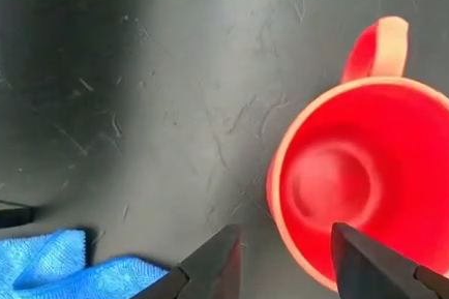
what's the forward distance to the cloth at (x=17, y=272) from the fingertips along the approach axis
Answer in mm. No need to be exact. Number only.
Answer:
70
After a 100 mm push forward along its pointing axis, is the end effector still shy of the red mug? True or false?
Answer:
false
How far must I translate sideways so my jaws align with the red mug, in mm? No need to be exact.
Answer:
60 right
lateral delta fingertips to the cloth
Answer in mm. No need to be exact.
Answer:
153 left
